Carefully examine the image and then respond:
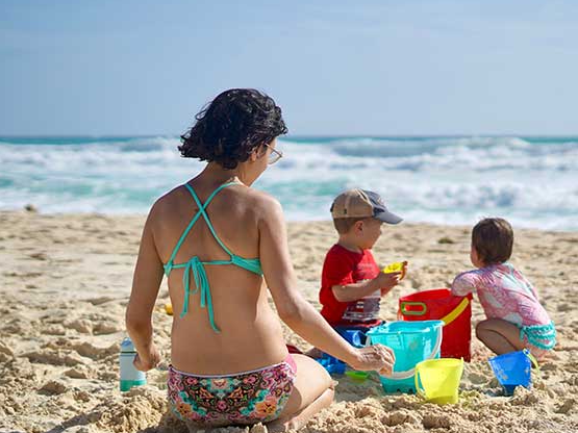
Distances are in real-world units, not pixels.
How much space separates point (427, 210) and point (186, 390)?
1171 cm

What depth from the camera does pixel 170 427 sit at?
9.79 ft

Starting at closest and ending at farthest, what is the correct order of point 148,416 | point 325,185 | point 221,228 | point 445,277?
1. point 221,228
2. point 148,416
3. point 445,277
4. point 325,185

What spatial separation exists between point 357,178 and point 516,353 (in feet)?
53.8

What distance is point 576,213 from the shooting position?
12588 millimetres

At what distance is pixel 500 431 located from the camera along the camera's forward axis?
293cm

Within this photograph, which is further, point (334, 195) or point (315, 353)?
point (334, 195)

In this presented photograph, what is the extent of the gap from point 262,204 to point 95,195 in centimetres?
1447

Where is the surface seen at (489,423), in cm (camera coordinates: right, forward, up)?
(80, 300, -83)

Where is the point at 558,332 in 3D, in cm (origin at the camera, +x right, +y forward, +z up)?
(165, 454, -71)

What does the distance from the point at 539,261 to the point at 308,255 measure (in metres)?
2.31

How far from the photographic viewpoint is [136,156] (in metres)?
26.2

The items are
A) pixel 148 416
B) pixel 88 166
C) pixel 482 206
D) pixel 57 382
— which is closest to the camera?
pixel 148 416

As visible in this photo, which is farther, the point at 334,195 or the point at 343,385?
the point at 334,195

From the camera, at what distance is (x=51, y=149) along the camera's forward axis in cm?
2768

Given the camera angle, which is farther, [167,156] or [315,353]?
[167,156]

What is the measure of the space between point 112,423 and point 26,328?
196 centimetres

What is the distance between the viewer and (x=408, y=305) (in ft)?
13.1

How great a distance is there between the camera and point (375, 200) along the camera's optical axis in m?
3.86

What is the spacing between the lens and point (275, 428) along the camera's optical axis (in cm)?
284

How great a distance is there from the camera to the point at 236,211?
256cm

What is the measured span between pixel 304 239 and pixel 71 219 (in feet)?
13.5

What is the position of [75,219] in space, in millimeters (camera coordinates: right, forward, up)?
(-3072, 11463, -37)
